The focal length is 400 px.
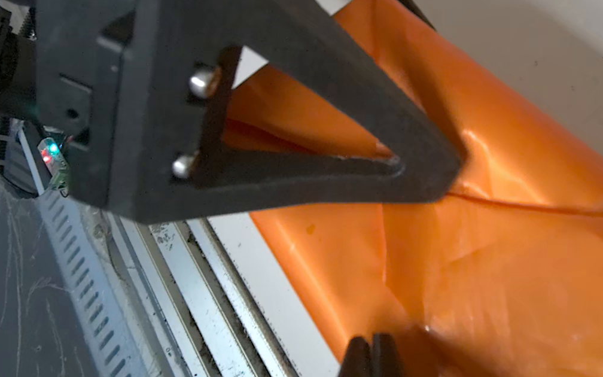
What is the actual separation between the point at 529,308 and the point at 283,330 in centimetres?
20.2

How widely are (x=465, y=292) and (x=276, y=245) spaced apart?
53 mm

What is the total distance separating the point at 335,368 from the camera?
243 millimetres

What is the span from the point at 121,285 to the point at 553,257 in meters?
0.322

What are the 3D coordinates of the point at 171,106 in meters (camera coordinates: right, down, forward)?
(-0.026, -0.017, 0.087)

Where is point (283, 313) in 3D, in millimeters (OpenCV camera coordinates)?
(-8, 71, 268)

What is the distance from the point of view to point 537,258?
0.266ft

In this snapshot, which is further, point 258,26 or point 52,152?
point 52,152

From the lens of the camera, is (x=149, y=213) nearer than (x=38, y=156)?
Yes

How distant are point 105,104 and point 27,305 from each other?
0.366m

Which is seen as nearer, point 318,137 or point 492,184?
point 492,184

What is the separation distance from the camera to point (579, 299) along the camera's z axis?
0.075m

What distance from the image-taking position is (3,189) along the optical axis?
44.1 centimetres

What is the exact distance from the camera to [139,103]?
3.43 inches

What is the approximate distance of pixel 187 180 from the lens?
9.9cm

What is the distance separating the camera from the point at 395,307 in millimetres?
97

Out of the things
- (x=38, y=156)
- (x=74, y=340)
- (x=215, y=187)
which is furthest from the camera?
(x=38, y=156)

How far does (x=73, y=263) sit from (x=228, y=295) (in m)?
0.156

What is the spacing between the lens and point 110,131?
0.310 feet

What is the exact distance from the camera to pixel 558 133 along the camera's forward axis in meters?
0.088

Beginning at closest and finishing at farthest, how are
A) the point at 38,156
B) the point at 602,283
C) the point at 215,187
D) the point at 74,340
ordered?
the point at 602,283
the point at 215,187
the point at 74,340
the point at 38,156

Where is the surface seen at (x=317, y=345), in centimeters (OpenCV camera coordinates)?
(1.2, 8.4, 25.1)
